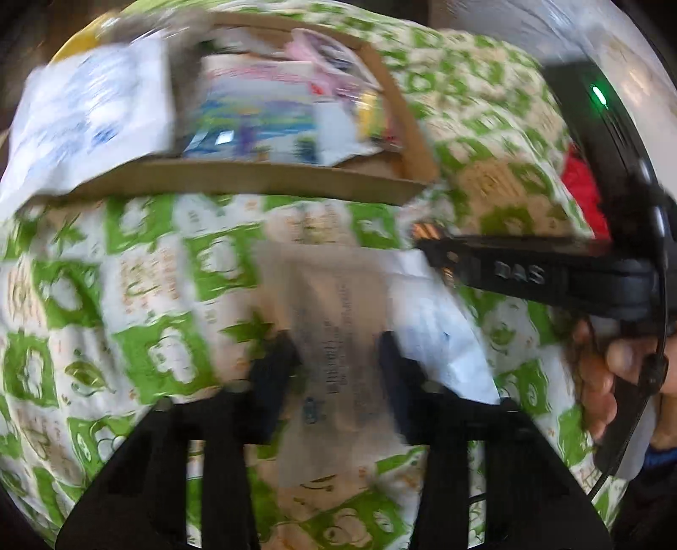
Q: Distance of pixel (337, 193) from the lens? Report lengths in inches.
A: 6.7 in, roughly.
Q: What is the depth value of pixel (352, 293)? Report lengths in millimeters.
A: About 146 mm from the camera.
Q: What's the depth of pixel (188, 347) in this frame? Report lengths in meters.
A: It's 0.111 m away.
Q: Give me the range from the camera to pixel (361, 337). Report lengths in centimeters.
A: Close to 14.0 cm.
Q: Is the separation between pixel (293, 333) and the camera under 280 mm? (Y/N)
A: Y
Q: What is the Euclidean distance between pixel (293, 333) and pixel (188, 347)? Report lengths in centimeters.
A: Estimated: 5.5 cm.
